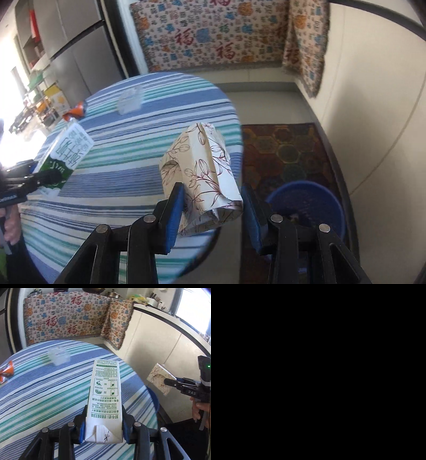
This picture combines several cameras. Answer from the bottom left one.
**Question:** Tell me the distance from the camera to the white-and-green milk carton at [105, 393]. Give it in cm.
**Answer:** 10.4 cm

**Question:** Tell me the distance from the camera to the patterned red-character cloth at [70, 319]. Give it in cm.
**Answer:** 78.1 cm

**Question:** Tell me the distance from the camera to the point at [78, 409]. Give it in cm.
**Answer:** 18.7 cm

**Question:** Tell me the distance from the camera to the point at [83, 434]. Give it in cm.
**Answer:** 6.6 cm

**Question:** Tell me the distance from the camera to the point at [28, 393]. Give it in cm.
**Answer:** 17.1 cm

**Question:** Tell me the distance from the camera to the point at [109, 432]. Give it in cm.
**Answer:** 7.4 cm

**Question:** Could you work out the distance between the point at [83, 434] and the point at [87, 440]? Give it in cm.
**Answer:** 0.9 cm

